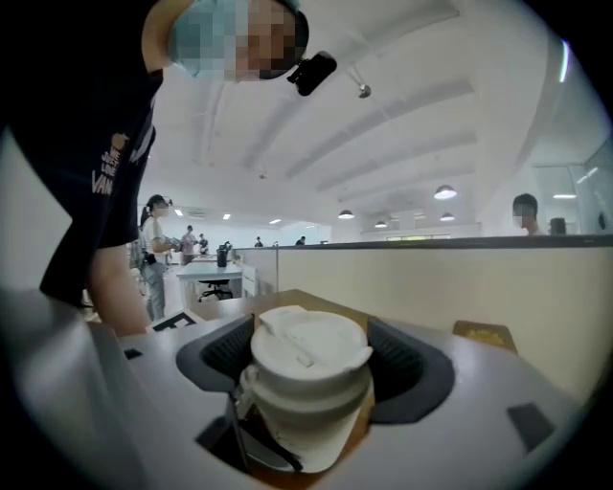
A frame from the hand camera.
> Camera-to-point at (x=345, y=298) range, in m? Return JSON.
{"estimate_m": 0.61}
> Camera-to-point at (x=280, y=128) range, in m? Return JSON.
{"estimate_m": 2.48}
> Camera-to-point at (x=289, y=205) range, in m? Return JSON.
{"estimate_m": 4.52}
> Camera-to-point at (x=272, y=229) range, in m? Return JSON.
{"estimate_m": 4.98}
